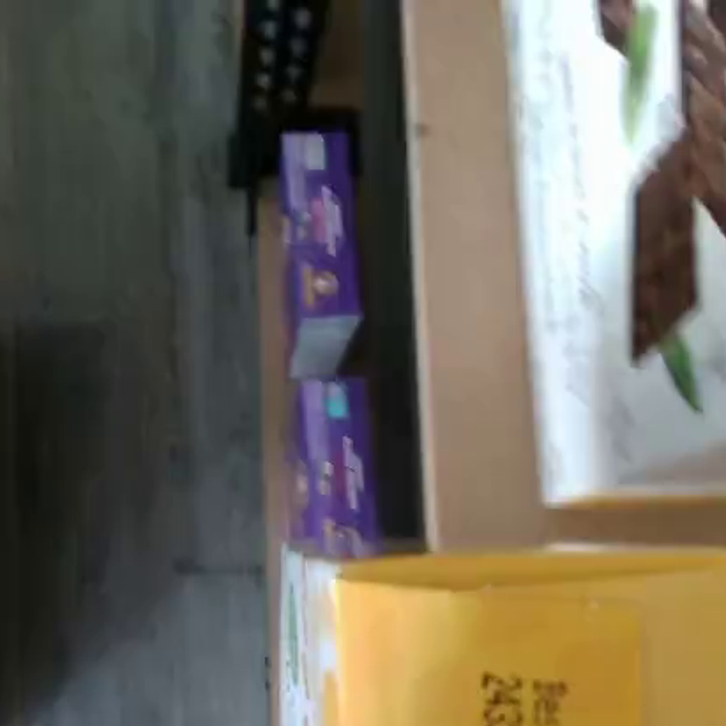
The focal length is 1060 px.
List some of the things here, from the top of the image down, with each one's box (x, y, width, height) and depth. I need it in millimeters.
black metal bracket: [228, 0, 131, 233]; 789 mm
purple box: [281, 132, 81, 246]; 756 mm
purple box: [290, 378, 90, 178]; 731 mm

